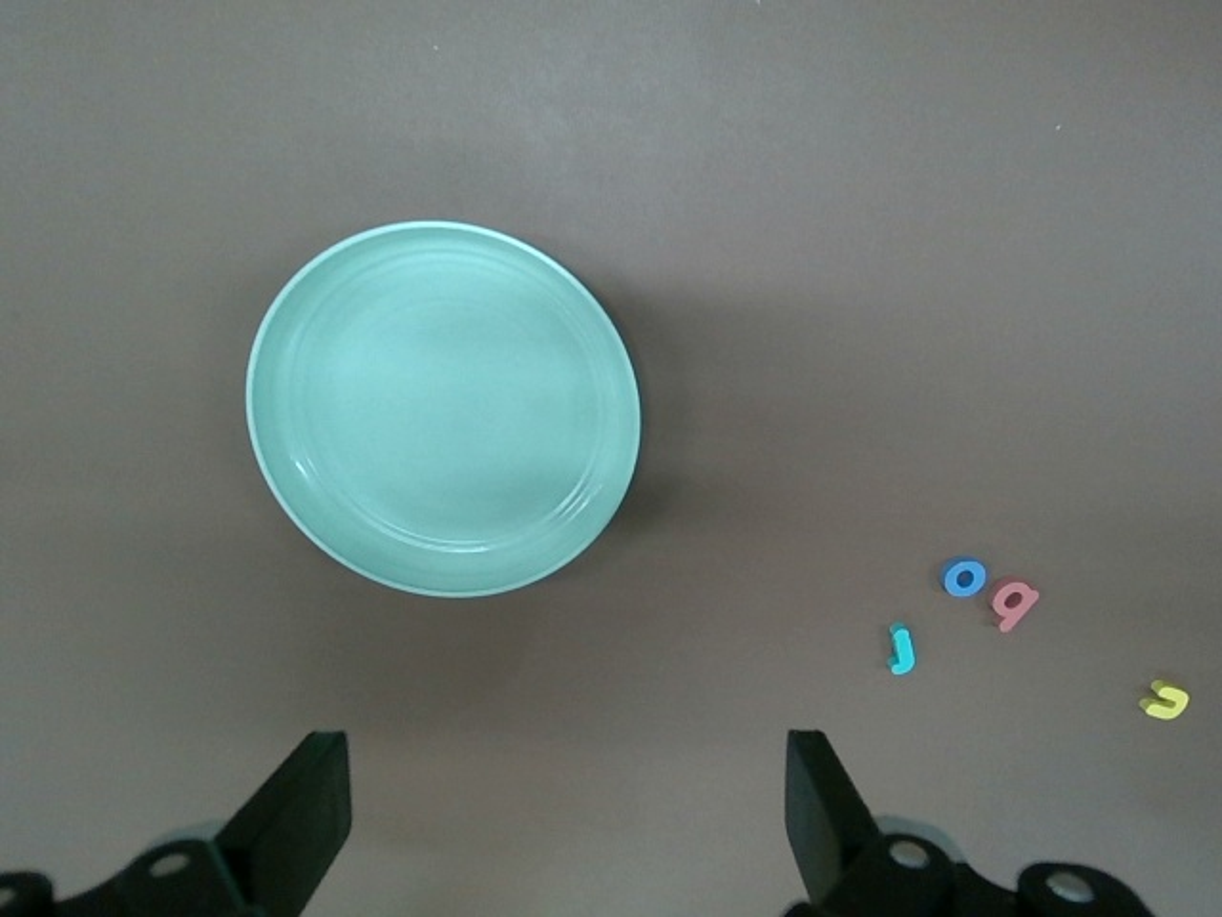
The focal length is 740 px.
Would you mind estimating how wide the green plate at [443, 405] is?
19.8 cm.
